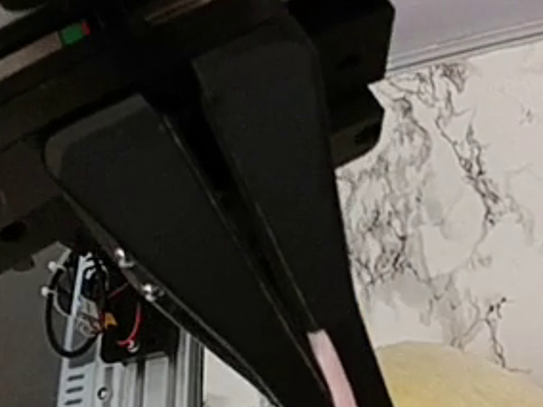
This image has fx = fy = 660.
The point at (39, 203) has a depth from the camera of one hundred fifteen millimetres.
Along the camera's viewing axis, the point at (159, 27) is one hundred nine millimetres out.
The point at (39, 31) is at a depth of one hundred eleven millimetres.
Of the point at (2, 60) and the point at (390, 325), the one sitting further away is the point at (390, 325).
